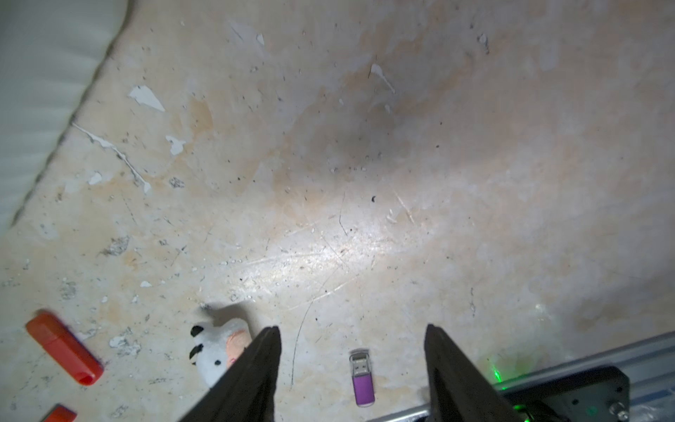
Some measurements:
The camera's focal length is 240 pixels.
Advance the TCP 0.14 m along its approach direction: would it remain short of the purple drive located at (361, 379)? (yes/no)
no

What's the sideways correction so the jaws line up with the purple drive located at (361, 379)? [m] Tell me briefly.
Close to 0.016 m to the right.

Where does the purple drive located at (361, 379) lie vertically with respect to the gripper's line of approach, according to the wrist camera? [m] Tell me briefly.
Target offset 0.127 m down.

